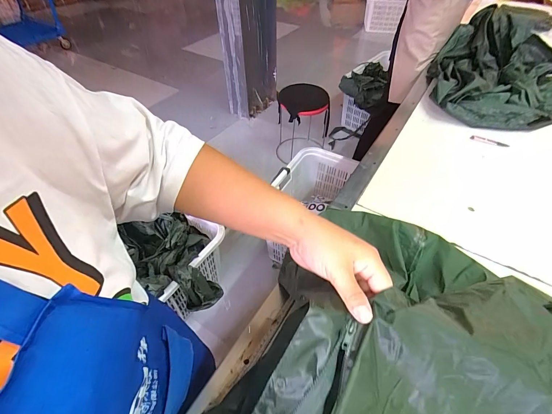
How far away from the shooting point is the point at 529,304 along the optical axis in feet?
1.146

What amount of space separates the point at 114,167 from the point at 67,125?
2.22 inches

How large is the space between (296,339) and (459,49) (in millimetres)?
1718

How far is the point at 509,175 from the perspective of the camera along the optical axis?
2.948 ft

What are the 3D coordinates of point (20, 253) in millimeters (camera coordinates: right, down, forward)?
(-143, 26, 162)

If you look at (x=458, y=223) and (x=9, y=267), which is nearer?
(x=9, y=267)

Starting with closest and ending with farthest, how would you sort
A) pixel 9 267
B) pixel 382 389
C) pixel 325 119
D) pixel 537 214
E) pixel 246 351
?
pixel 9 267 < pixel 382 389 < pixel 246 351 < pixel 537 214 < pixel 325 119

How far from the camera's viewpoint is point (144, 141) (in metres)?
0.291

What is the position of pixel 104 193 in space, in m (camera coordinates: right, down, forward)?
(-0.156, -0.012, 0.263)

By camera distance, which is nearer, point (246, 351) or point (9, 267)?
point (9, 267)

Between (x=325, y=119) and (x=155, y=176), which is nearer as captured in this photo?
(x=155, y=176)

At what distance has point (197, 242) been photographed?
3.941 ft

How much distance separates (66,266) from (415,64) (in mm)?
1742

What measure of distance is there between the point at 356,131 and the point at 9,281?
258.8 cm

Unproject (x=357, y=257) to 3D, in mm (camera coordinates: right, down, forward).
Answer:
(81, 50, 285)

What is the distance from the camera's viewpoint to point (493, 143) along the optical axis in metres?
0.915

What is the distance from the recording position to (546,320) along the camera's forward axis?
1.138 feet

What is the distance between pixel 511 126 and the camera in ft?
3.174

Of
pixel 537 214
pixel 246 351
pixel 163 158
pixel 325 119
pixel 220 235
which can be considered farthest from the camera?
pixel 325 119

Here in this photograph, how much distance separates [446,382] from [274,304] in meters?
0.298

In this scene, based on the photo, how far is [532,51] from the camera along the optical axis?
1282mm

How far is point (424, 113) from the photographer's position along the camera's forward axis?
3.432 feet

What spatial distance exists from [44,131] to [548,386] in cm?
50.0
